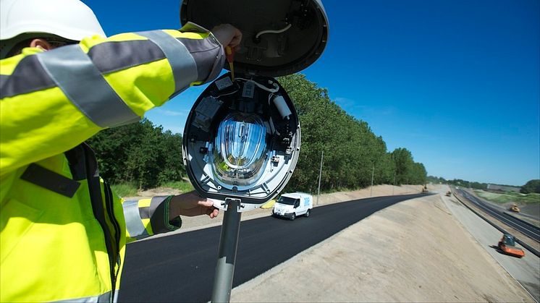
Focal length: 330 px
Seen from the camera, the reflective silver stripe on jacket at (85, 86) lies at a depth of 69.2 cm.
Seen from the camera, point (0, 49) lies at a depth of 73.9 cm.
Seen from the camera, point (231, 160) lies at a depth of 84.2 cm.
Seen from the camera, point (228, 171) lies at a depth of 83.6 cm.
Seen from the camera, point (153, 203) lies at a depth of 87.9 cm.
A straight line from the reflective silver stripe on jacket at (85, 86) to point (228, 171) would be 36.8 cm long.
